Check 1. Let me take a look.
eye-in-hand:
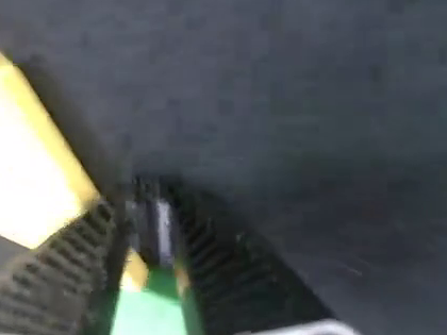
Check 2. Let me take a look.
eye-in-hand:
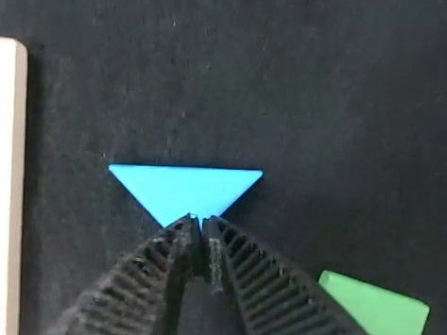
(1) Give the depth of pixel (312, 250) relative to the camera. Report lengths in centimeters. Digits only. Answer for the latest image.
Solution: 14.6
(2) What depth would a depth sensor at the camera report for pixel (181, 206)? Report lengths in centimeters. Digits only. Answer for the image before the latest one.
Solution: 11.2
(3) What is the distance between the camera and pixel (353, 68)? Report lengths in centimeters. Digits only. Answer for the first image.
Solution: 8.4
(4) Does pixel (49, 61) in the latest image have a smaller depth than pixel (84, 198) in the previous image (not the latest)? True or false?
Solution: False
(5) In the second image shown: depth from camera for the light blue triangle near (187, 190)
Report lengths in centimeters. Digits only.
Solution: 13.7
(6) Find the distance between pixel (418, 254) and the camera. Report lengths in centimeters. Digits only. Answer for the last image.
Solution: 14.8
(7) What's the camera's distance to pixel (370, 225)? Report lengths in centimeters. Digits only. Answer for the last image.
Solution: 14.7
